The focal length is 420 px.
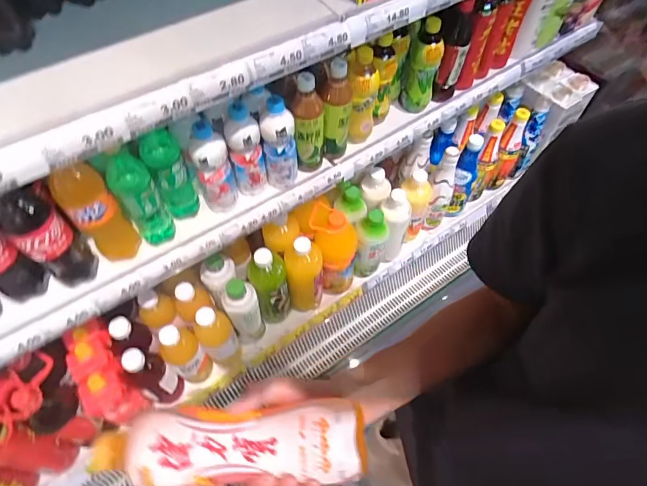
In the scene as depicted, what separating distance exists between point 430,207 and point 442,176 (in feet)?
0.343

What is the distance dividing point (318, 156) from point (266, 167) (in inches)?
4.45

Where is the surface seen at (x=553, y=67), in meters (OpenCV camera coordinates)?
(0.645, -0.491, 1.166)

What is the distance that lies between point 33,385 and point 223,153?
539mm

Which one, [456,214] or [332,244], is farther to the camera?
[456,214]

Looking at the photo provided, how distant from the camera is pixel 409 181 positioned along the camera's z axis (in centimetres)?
104.3

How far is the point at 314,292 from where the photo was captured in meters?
1.083

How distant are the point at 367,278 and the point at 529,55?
0.691 m

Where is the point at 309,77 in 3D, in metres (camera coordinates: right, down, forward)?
(-0.024, -0.279, 0.699)

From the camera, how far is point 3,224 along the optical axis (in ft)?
1.899

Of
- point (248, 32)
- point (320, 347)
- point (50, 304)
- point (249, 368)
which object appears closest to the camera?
point (248, 32)

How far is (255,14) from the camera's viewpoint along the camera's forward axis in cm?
59.6

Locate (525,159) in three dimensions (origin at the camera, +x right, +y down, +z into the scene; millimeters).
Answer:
(609, -252, 1251)

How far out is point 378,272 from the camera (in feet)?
3.860

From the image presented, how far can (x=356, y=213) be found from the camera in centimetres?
103.0

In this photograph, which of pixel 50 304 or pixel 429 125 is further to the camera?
pixel 429 125

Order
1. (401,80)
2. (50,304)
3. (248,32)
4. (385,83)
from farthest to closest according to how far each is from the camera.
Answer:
(401,80) → (385,83) → (50,304) → (248,32)

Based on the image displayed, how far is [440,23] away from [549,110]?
51.1cm

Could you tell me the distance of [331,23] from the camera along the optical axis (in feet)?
1.951

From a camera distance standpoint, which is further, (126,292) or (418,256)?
(418,256)

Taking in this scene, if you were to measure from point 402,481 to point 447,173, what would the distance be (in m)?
0.763

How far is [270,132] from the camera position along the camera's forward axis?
0.719 metres

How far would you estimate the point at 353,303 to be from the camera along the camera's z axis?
1173mm
